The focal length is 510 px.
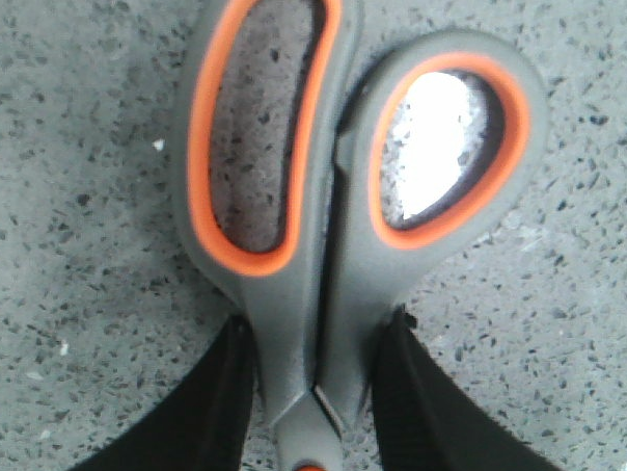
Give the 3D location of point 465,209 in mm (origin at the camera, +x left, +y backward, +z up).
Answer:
(-33, -112, 6)

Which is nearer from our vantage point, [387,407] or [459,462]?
[459,462]

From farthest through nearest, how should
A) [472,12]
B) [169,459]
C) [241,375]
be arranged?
[472,12] > [241,375] > [169,459]

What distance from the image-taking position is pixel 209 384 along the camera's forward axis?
86 mm

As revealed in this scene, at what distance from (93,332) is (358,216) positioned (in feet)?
0.23

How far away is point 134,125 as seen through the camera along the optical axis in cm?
11.5

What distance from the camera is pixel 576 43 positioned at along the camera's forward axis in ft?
0.37

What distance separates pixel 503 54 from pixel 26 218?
4.37 inches

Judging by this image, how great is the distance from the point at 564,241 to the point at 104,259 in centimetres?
10.9

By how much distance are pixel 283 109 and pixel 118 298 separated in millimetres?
59

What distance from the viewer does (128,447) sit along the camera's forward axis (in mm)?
69

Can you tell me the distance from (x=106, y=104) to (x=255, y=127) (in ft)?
0.11

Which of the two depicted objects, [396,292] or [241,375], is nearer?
[241,375]

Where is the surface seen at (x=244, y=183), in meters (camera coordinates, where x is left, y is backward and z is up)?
(0.016, -0.118, 0.012)

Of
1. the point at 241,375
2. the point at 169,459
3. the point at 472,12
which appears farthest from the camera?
the point at 472,12

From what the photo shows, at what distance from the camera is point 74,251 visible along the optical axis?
0.12 meters

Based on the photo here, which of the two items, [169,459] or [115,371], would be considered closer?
[169,459]

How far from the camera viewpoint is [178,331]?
126mm

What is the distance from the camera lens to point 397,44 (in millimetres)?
112

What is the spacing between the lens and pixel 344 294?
0.357ft

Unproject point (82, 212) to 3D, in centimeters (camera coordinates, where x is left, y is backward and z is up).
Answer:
(5.3, -11.9, 0.5)

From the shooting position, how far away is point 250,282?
4.22 inches

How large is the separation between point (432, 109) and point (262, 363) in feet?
0.22
